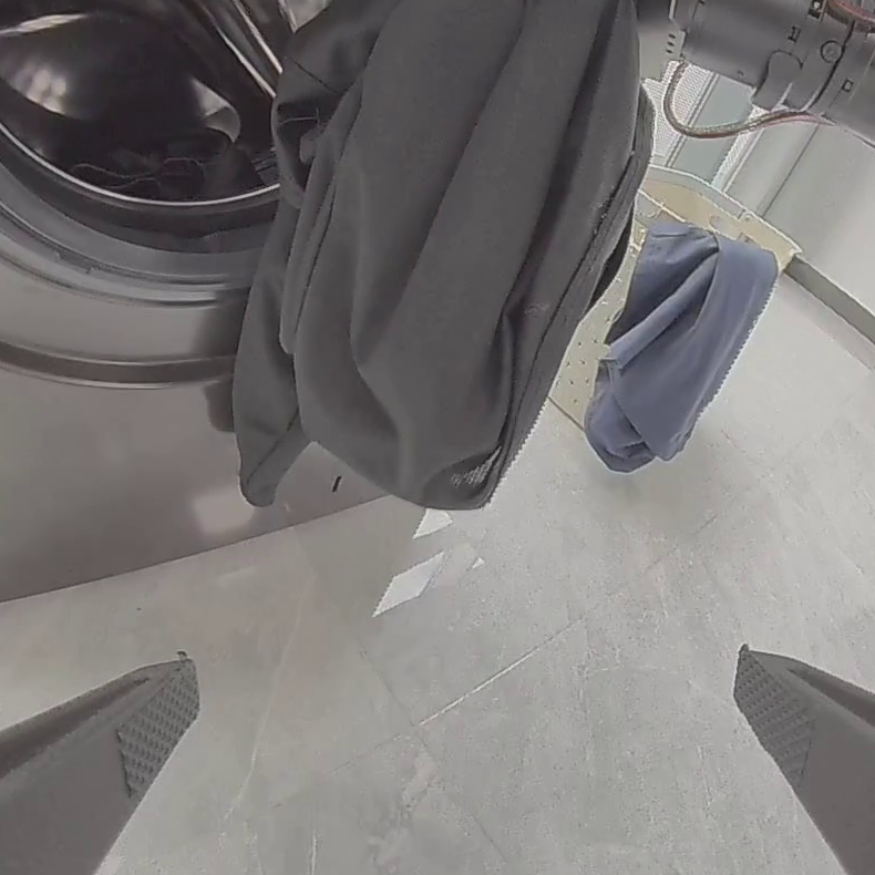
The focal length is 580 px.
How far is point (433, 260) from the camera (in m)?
0.187
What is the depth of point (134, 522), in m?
0.401
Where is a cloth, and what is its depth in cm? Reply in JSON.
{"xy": [702, 286], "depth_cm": 63.4}
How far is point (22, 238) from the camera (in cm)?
23.4
